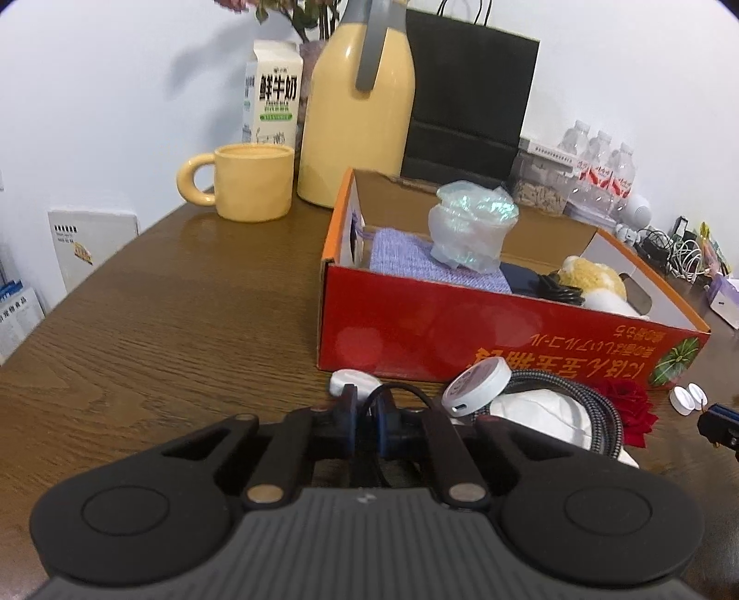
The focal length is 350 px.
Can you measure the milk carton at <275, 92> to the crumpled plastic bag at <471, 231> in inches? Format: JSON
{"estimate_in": 16}
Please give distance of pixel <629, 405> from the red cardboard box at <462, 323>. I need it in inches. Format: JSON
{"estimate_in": 5}
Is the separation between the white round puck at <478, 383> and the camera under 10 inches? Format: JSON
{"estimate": true}
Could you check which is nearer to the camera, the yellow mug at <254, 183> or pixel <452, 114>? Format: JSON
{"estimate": "yellow mug at <254, 183>"}
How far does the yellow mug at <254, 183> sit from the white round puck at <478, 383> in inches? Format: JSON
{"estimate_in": 12}
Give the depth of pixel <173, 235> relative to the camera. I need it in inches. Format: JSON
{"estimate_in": 13}
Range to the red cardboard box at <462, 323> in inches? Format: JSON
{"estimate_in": 7}
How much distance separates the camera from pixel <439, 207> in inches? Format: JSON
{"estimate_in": 9}
